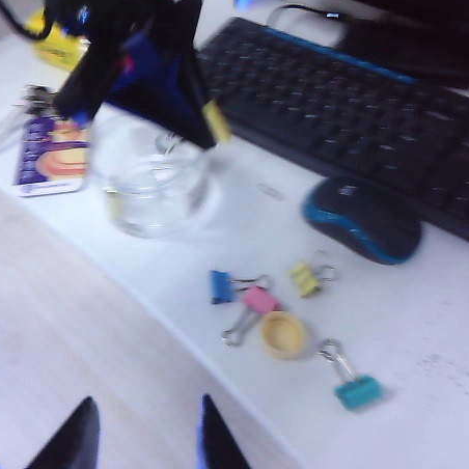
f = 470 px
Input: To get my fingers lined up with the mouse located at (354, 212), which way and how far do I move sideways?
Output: 12.8 cm right
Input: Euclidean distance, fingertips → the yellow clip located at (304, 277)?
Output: ~28.7 cm
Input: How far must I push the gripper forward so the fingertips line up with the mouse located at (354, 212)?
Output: ~26.0 cm
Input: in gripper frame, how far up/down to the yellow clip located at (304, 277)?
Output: 14.9 cm down
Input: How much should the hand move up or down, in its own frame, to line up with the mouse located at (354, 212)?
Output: 10.8 cm down
